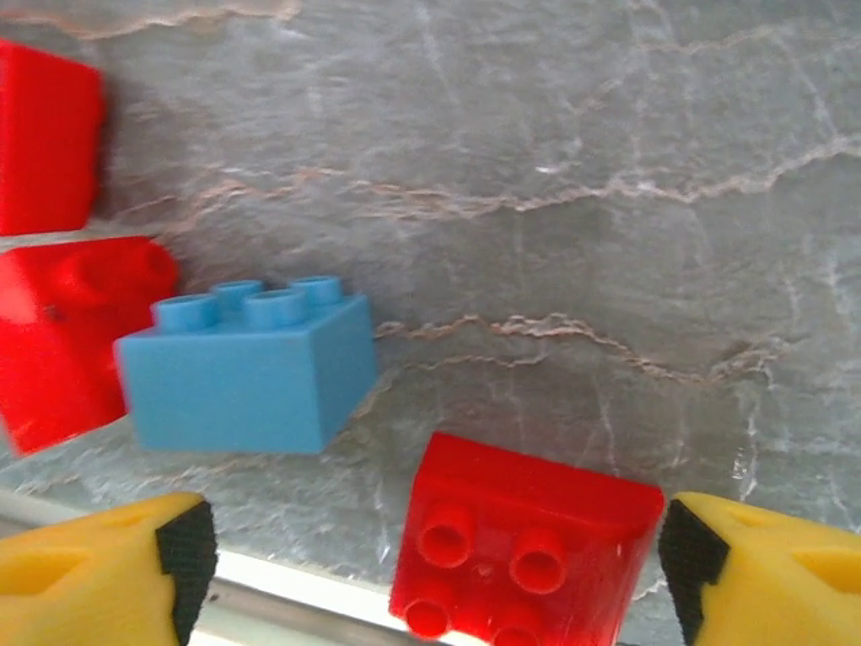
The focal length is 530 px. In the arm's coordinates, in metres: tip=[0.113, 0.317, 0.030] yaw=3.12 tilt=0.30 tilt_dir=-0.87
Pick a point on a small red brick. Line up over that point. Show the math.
Small red brick: pixel (518, 552)
Going straight down, the gripper lands at: (438, 516)
Error right in the picture ≈ 0.015 m
Error up in the picture ≈ -0.003 m
Picture right, in the arm's axes = (cos(yaw), sin(yaw)) = (cos(3.12), sin(3.12)) = (-1.000, 0.022)
Picture up, in the arm's axes = (-sin(yaw), cos(yaw)) = (-0.022, -1.000)
Move = error right × picture right + error up × picture up = 0.015 × (-1.000, 0.022) + (-0.003) × (-0.022, -1.000) = (-0.015, 0.003) m
Target = tip + move = (0.113, 0.317) + (-0.015, 0.003) = (0.098, 0.320) m
Length of the move = √((-0.015)² + 0.003²) = 0.015 m
Already lined up (within 0.02 m)? 0.015 < 0.02, so yes
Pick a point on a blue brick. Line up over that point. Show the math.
Blue brick: pixel (249, 370)
Going straight down, the gripper lands at: (438, 516)
Error right in the picture ≈ -0.026 m
Error up in the picture ≈ 0.029 m
Picture right, in the arm's axes = (cos(yaw), sin(yaw)) = (cos(3.12), sin(3.12)) = (-1.000, 0.022)
Picture up, in the arm's axes = (-sin(yaw), cos(yaw)) = (-0.022, -1.000)
Move = error right × picture right + error up × picture up = -0.026 × (-1.000, 0.022) + 0.029 × (-0.022, -1.000) = (0.025, -0.030) m
Target = tip + move = (0.113, 0.317) + (0.025, -0.030) = (0.138, 0.287) m
Length of the move = √(0.025² + (-0.030)²) = 0.039 m
Already lined up (within 0.02 m)? 0.039 ≥ 0.02, so no
